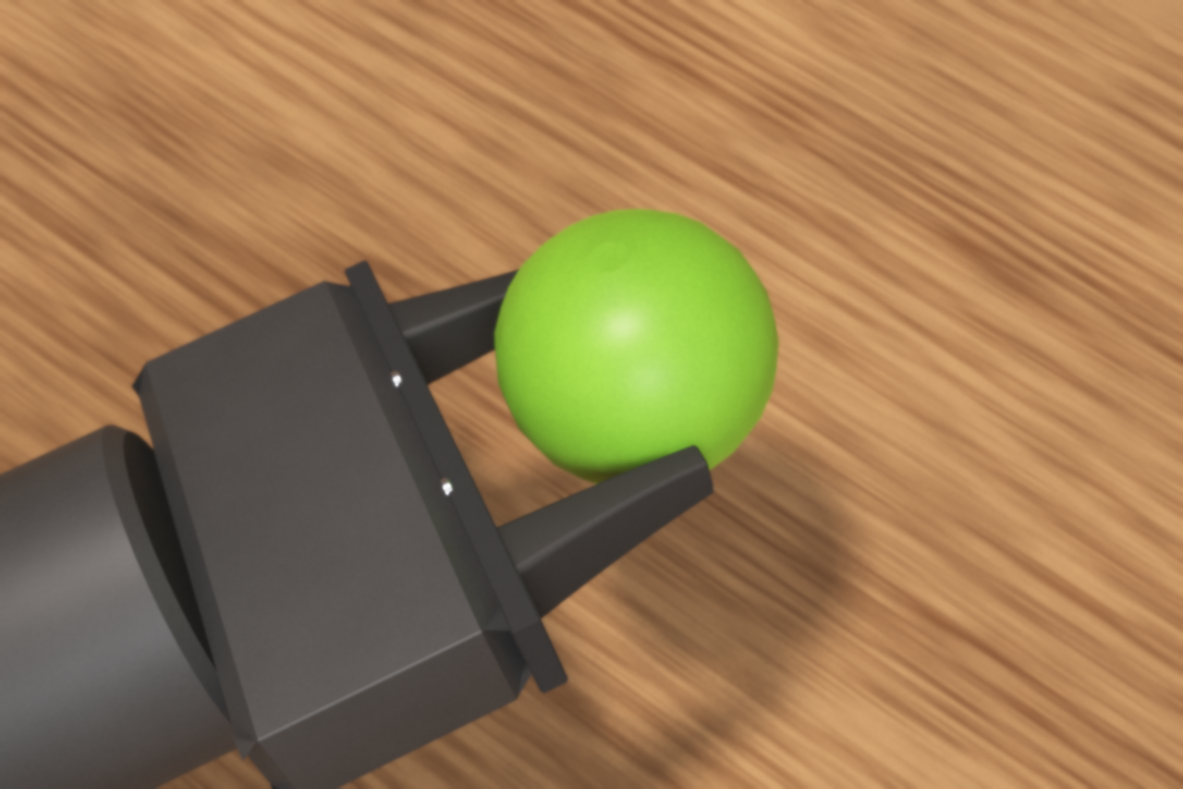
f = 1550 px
1. What's the depth of the spot at pixel (55, 755) in this frame? In centimetres, please. Round it.
29 centimeters
2. Which object has the greater depth, the spot at pixel (162, 370) or the spot at pixel (965, 468)?
the spot at pixel (965, 468)
3. farther from camera: the spot at pixel (79, 446) or the spot at pixel (937, 222)?
the spot at pixel (937, 222)
